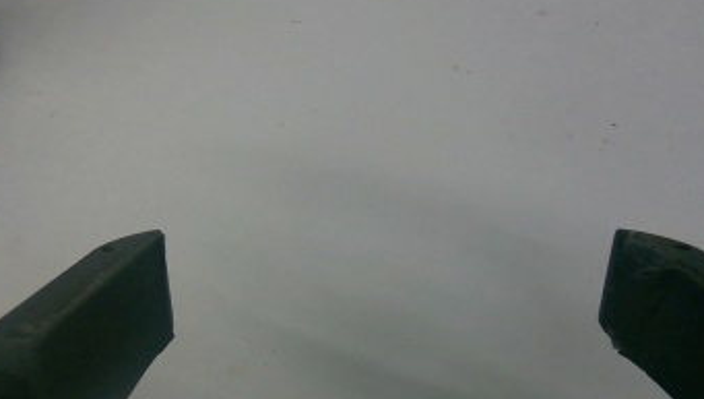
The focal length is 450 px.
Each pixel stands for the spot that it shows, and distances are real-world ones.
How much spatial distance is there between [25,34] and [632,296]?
0.881 feet

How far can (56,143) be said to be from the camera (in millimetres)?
179

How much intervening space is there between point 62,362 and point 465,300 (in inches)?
4.18

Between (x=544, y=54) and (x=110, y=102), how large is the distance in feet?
0.59

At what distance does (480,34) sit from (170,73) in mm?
135

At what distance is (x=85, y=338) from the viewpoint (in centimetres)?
6.5

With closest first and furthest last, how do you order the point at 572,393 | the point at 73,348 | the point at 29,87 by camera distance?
the point at 73,348
the point at 572,393
the point at 29,87

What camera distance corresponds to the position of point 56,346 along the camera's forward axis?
2.33 inches

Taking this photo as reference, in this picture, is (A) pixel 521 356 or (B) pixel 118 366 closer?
(B) pixel 118 366

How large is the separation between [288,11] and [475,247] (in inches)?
5.57

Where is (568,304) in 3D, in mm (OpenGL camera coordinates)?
(64, -31, -133)

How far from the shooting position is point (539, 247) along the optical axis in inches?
5.62

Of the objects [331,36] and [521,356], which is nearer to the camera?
[521,356]

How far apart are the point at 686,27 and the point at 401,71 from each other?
0.12 metres

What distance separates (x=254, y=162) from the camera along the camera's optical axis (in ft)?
0.55

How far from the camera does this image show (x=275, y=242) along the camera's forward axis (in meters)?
0.15

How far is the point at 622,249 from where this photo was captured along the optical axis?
0.08 metres

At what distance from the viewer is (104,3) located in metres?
0.23

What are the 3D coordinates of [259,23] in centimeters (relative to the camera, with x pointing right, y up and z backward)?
(-4.3, 8.1, -20.8)

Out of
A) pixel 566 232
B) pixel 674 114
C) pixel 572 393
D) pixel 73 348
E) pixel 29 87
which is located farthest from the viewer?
pixel 29 87

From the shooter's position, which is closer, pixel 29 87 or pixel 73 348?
pixel 73 348

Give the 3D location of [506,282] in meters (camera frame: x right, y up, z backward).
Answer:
(0.047, -0.025, -0.138)

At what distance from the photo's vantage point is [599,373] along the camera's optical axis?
122mm
